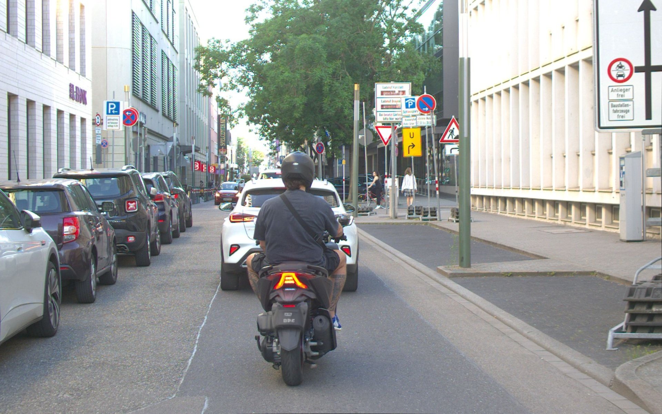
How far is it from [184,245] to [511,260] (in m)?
8.05

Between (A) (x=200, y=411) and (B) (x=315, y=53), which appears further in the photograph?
(B) (x=315, y=53)

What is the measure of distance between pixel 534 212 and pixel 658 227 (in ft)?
35.7

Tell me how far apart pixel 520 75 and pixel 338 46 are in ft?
83.3

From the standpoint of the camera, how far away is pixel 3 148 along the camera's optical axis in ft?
94.6

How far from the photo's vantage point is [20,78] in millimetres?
30172

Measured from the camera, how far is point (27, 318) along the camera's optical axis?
983cm

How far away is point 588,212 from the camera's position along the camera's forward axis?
2851 centimetres

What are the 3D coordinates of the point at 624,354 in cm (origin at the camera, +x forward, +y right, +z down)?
(1018, 255, 130)

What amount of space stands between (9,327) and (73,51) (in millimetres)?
30283

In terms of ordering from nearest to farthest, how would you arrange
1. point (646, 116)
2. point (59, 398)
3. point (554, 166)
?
point (59, 398)
point (646, 116)
point (554, 166)

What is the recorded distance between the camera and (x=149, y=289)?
16.0 m

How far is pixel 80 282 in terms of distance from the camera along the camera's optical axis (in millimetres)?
14307

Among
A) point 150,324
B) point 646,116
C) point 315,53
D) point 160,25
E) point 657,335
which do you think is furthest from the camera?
point 160,25

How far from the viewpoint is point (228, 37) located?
6209cm

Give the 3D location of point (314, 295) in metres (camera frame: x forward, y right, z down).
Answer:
(8.48, -0.10, 0.66)

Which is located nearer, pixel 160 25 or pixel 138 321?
pixel 138 321

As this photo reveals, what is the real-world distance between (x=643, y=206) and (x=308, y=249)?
1439cm

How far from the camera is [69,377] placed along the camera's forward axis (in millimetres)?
9126

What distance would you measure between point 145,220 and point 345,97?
127ft

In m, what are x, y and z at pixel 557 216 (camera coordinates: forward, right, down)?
(31.18, 6.04, 0.35)

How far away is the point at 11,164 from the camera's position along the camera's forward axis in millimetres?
29017

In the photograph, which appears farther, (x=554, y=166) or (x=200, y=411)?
(x=554, y=166)
